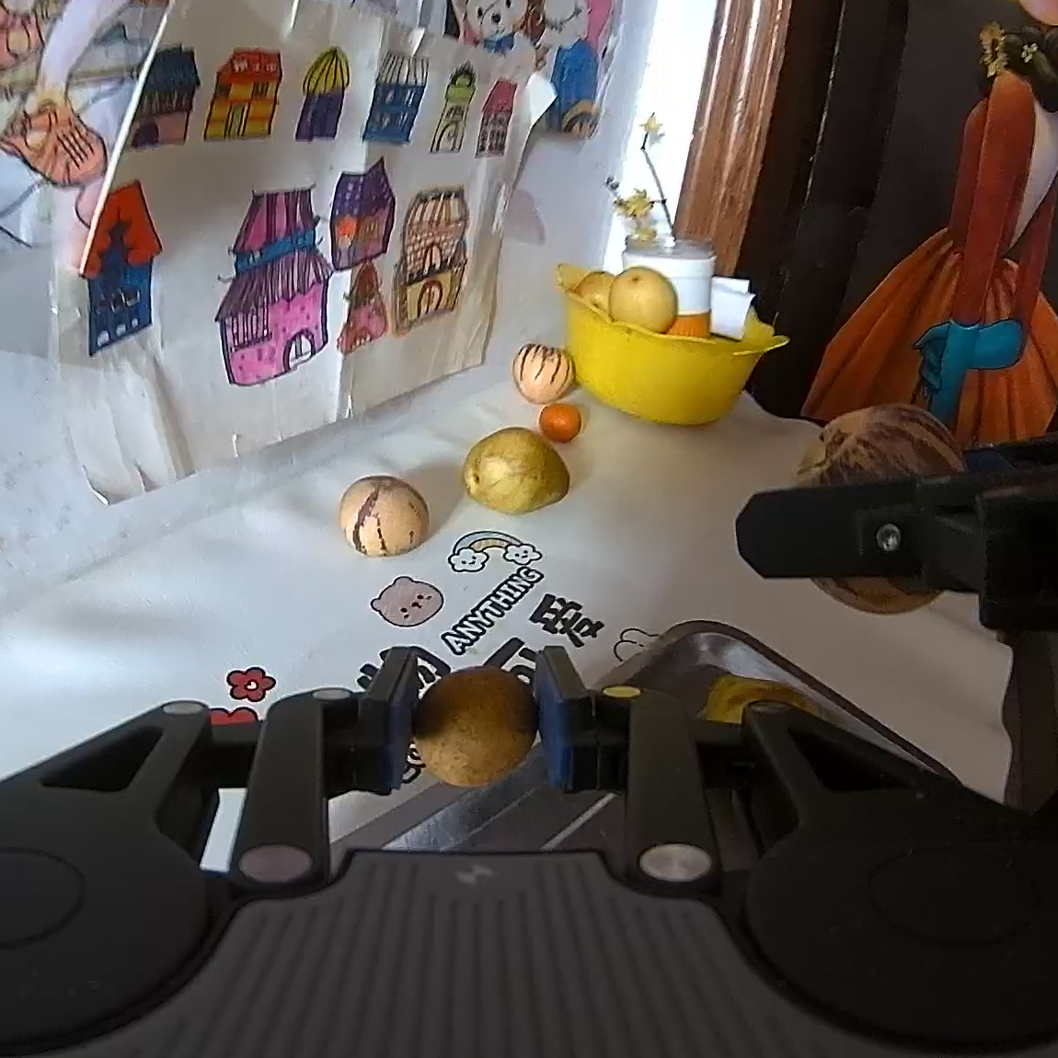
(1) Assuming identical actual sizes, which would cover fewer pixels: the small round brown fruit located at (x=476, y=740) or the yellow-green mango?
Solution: The yellow-green mango
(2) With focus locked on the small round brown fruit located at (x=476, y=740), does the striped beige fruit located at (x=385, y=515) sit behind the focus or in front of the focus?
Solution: Behind the focus
